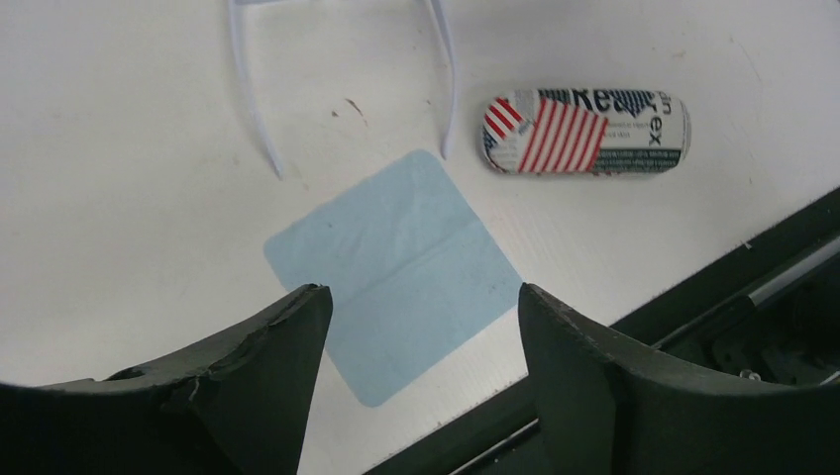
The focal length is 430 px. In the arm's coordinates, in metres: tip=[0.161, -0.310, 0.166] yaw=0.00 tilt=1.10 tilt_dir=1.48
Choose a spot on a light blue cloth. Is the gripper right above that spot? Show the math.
Light blue cloth: at (394, 244)
Where the gripper would land: (389, 322)
Offset right in the image ≈ 0.002 m
Offset up in the image ≈ 0.053 m
Image right, in the arm's axes = (cos(yaw), sin(yaw)) = (cos(0.00), sin(0.00)) = (1.000, 0.000)
Image up, in the arm's axes = (-sin(yaw), cos(yaw)) = (0.000, 1.000)
Move = offset right * image right + offset up * image up = 0.002 * (1.000, 0.000) + 0.053 * (0.000, 1.000) = (0.002, 0.053) m
New position = tip + move = (0.161, -0.310) + (0.002, 0.053) = (0.163, -0.257) m
Length of the move = sqrt(0.002^2 + 0.053^2) = 0.053 m
Lined up (within 0.02 m)? 0.053 >= 0.02, so no
